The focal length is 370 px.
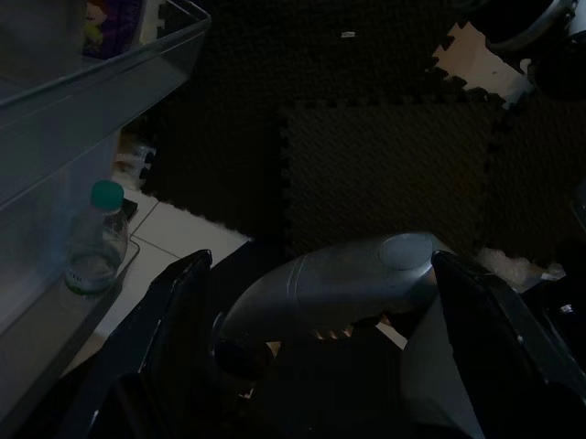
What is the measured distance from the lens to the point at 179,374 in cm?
7.9

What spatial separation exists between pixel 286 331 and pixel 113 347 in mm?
365

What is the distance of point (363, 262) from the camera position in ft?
1.168

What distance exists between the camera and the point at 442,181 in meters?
0.864

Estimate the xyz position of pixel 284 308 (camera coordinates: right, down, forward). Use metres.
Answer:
(-0.013, 0.095, 0.401)

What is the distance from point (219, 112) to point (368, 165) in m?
0.380

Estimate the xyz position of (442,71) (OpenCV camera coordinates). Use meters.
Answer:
(0.316, -0.325, 0.786)

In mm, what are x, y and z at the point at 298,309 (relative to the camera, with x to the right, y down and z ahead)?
(3, 93, 389)

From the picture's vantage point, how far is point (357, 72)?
2.690 feet

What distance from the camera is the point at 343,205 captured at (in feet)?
3.045

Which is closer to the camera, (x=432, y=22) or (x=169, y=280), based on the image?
(x=169, y=280)

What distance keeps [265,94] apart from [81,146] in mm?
688

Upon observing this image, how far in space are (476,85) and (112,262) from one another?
2.584 feet

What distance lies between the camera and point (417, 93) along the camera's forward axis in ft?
2.675

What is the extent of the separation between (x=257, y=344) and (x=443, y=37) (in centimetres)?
70.5

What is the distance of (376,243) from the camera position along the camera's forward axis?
0.365 metres

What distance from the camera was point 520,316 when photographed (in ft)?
0.251

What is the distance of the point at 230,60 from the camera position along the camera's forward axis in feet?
2.685

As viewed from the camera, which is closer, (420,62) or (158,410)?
(158,410)

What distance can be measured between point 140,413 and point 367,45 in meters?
0.855

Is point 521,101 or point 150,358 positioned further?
point 521,101
